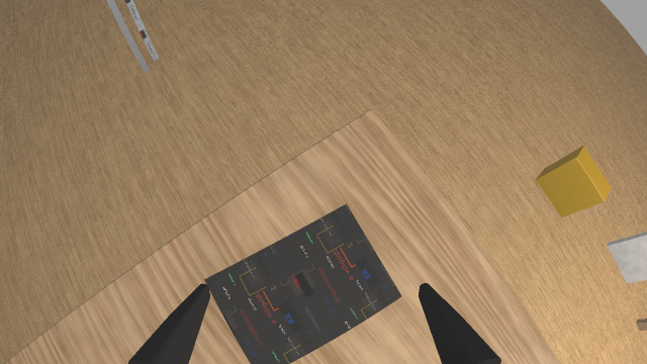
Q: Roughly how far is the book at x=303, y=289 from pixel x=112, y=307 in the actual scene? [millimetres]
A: It's about 258 mm.
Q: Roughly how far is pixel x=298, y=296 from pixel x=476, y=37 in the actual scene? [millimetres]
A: It's about 2103 mm.
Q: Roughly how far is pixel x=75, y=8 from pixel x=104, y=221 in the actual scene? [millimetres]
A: It's about 1679 mm.
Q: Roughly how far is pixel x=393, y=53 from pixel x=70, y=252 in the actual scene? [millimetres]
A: It's about 1956 mm.
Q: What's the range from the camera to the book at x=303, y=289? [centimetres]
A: 37.5 cm from the camera.
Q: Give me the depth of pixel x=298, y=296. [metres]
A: I'd say 0.372 m.
